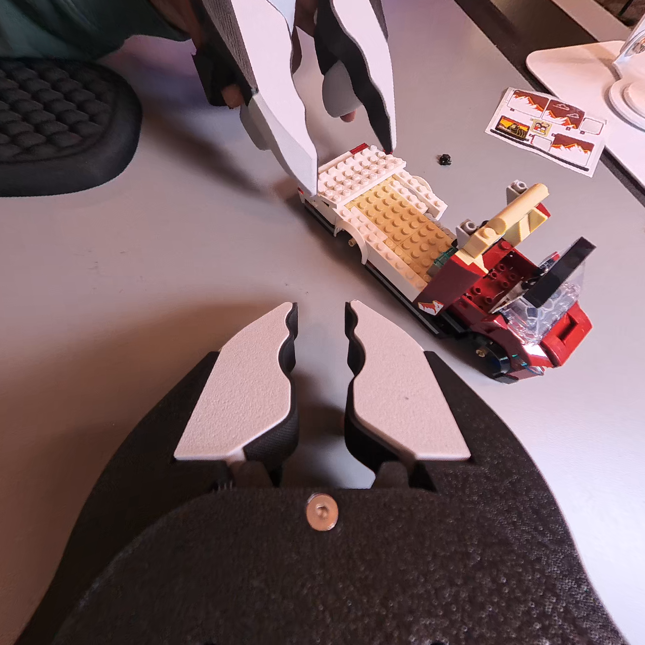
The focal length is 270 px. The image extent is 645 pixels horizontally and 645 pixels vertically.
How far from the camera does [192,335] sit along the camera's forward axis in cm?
16.0

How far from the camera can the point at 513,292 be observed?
132 mm

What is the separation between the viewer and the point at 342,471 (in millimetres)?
139

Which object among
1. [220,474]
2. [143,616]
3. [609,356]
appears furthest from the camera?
[609,356]

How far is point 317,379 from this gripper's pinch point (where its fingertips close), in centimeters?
4.2

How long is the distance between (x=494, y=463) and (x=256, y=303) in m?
0.14

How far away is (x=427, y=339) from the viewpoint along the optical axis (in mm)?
169

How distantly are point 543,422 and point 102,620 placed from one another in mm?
196

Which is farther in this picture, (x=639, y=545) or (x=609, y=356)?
(x=609, y=356)

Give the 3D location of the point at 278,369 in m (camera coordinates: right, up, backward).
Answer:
(-0.014, -0.015, -0.087)

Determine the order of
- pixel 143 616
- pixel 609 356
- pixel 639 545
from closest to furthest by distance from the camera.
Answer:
pixel 143 616
pixel 639 545
pixel 609 356

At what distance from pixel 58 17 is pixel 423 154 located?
0.28 meters

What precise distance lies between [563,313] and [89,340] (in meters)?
0.24

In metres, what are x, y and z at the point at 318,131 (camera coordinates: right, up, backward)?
(-0.003, 0.163, -0.231)

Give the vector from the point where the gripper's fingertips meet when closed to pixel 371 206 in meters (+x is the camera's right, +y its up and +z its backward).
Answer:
(0.032, 0.066, -0.030)

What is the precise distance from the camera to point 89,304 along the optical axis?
0.532 feet

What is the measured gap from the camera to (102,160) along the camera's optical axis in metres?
0.19

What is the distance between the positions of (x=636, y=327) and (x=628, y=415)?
0.06 meters

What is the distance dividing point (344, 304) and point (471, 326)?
0.07 meters

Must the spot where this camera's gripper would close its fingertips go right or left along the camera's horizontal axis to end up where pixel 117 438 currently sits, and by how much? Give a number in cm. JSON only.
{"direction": "left", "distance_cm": 10.4}

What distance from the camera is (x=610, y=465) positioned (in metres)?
0.15

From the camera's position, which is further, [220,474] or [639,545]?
[639,545]

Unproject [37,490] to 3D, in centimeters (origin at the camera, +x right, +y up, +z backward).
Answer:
(-13.4, -7.9, -12.8)

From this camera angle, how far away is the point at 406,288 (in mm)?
160

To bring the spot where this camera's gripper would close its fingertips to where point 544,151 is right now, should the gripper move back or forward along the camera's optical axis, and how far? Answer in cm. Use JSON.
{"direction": "forward", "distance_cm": 9.5}

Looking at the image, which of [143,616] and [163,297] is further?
[163,297]

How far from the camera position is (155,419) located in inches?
2.79
